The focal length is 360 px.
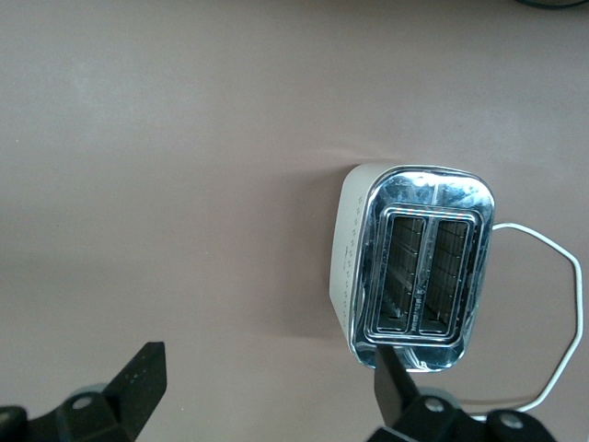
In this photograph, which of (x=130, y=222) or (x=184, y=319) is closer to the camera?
(x=130, y=222)

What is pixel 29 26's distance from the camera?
49.3 cm

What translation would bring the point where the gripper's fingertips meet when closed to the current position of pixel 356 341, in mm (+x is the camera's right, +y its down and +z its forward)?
(82, 82, 260)

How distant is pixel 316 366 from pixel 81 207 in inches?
18.24

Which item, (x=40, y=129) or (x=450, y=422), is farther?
(x=40, y=129)

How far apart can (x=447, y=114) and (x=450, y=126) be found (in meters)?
0.019

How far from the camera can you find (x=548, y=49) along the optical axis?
545mm

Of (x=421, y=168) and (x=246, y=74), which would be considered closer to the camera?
(x=421, y=168)

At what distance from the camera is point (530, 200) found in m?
0.589

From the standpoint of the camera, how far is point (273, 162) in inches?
21.66

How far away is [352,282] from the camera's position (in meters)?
0.414

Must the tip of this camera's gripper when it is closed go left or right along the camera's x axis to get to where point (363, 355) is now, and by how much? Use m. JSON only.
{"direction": "right", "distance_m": 0.090}

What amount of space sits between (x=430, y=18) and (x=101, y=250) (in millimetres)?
615

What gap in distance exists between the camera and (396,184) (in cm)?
38.8

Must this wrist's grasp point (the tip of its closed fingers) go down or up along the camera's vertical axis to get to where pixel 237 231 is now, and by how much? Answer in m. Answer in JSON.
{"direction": "up", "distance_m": 0.045}

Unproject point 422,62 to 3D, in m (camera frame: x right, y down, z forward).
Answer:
(0.191, -0.243, 0.537)

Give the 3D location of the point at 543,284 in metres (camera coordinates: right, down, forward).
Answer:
(0.432, 0.109, 0.619)

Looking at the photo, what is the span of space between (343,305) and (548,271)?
41.1 cm

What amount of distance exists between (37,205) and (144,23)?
1.036 feet

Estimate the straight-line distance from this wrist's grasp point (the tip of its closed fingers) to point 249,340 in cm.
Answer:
46.6

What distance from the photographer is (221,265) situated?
1.888 feet

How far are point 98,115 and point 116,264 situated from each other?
0.751 feet

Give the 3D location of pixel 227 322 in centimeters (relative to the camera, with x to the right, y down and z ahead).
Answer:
(-11.5, 16.7, 59.4)

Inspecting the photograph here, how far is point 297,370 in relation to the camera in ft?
2.032

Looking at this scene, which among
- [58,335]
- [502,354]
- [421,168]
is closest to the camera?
[421,168]

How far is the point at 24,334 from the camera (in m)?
0.575

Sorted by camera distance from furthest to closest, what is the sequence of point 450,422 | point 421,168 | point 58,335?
point 58,335 > point 421,168 > point 450,422
